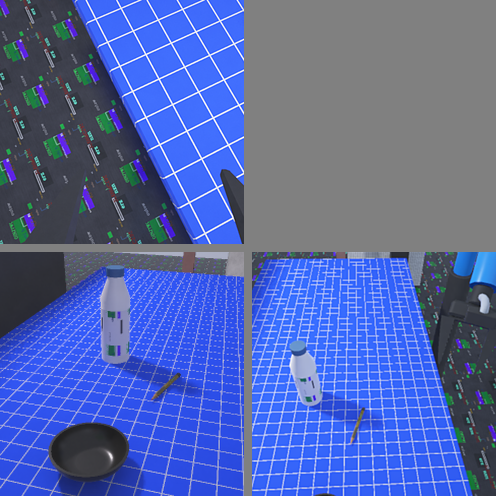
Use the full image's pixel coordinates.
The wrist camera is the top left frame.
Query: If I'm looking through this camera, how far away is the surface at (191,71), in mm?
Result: The surface at (191,71) sits 215mm from the camera.
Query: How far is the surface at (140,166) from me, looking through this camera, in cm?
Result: The camera is separated from the surface at (140,166) by 85.2cm.
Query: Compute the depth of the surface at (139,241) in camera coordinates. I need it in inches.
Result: Looking through the camera, the surface at (139,241) is about 31.7in away.
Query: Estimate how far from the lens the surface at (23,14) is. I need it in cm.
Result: The surface at (23,14) sits 99.5cm from the camera.
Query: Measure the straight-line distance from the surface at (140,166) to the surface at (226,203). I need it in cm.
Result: The vector from the surface at (140,166) to the surface at (226,203) has a length of 66.7cm.
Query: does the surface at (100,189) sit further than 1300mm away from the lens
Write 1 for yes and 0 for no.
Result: 0
